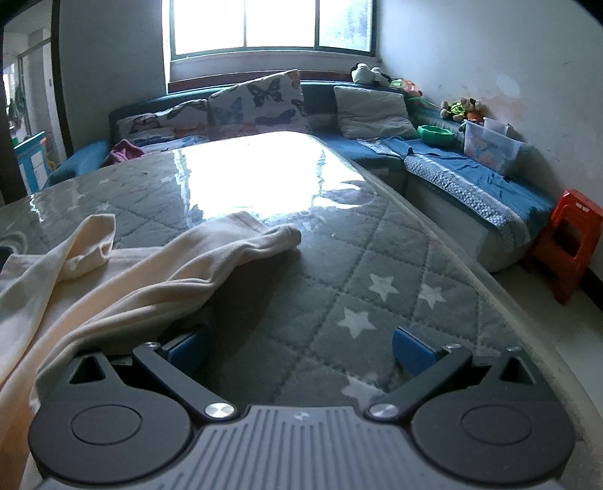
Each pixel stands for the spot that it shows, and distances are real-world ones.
Straight-line distance, the point at x=455, y=228 to the point at x=253, y=133: 1247 mm.
Taking depth into account, the point at x=273, y=248 and the point at x=256, y=254 are 16 mm apart.
From the viewpoint of this photo, the point at x=509, y=135 is 1180 mm away.
The camera depth at the point at x=302, y=36 is 1966 mm.
From the lens, the point at x=507, y=202 is about 1001 mm away.
The camera is separated from the point at x=455, y=228 by 1215 mm.
Measured from the camera, the point at x=273, y=248 is 191 mm away.
